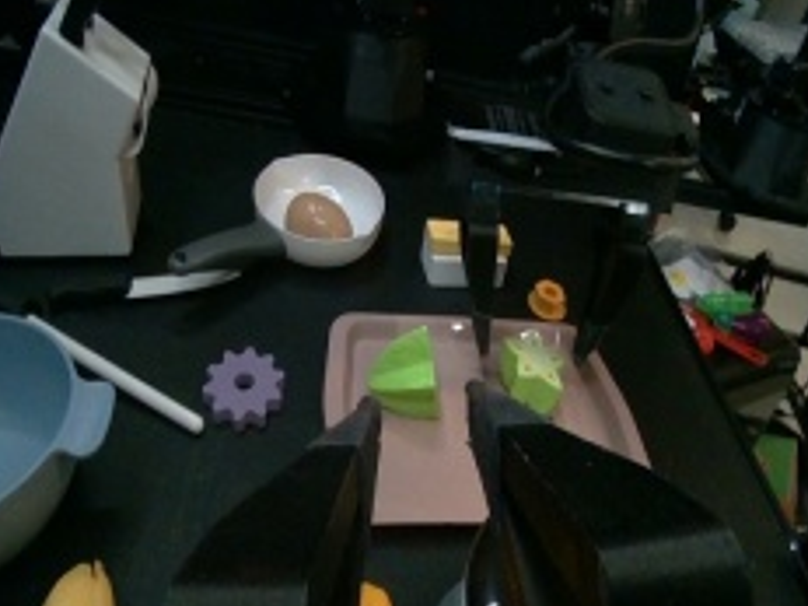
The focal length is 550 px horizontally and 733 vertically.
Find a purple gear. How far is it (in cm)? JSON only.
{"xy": [239, 390], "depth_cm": 36.2}
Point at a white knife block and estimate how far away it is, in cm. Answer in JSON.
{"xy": [64, 176], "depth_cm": 39.3}
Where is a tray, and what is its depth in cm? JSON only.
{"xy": [428, 467], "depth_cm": 35.8}
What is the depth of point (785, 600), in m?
0.343
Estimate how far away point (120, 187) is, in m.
0.406
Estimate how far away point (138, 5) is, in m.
0.716
